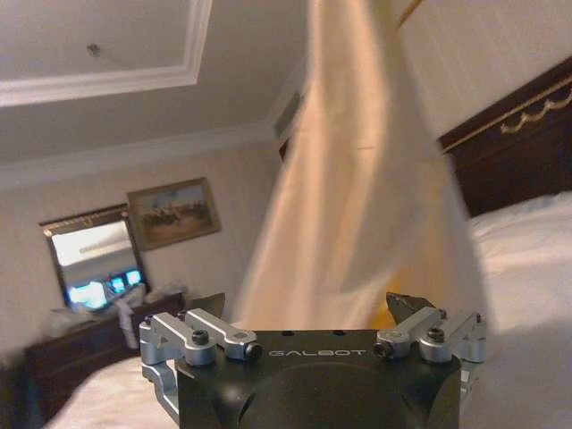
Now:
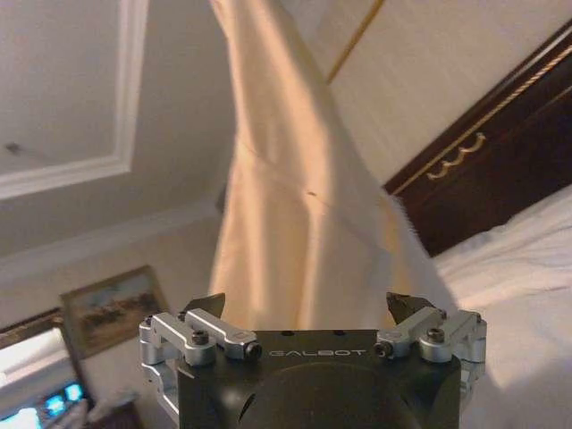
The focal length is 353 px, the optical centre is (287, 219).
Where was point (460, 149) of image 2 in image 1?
[547, 102]
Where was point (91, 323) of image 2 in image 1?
[152, 222]
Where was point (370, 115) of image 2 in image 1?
[452, 52]
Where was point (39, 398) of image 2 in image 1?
[106, 276]
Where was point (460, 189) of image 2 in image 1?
[533, 147]
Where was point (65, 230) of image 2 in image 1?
[134, 134]
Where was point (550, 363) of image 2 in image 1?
[554, 319]
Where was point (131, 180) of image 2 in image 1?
[197, 93]
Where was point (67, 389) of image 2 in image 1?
[128, 273]
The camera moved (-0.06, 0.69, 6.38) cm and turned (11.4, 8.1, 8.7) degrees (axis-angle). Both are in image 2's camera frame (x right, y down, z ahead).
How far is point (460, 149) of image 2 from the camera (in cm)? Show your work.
In image 1: (547, 102)
Lens distortion: small
Without the rotation = (547, 102) rotated by (-11.4, -8.1, -8.7) degrees = (454, 153)
Disparity in x = 454 - 460 = -6 px, too small to triangulate
Estimated depth ~ 172.3 cm
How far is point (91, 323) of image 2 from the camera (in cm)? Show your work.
In image 1: (152, 222)
Lens distortion: small
Without the rotation = (152, 222) rotated by (-11.4, -8.1, -8.7) degrees = (94, 323)
Disparity in x = 94 - 91 = 3 px, too small to triangulate
Estimated depth ~ 315.5 cm
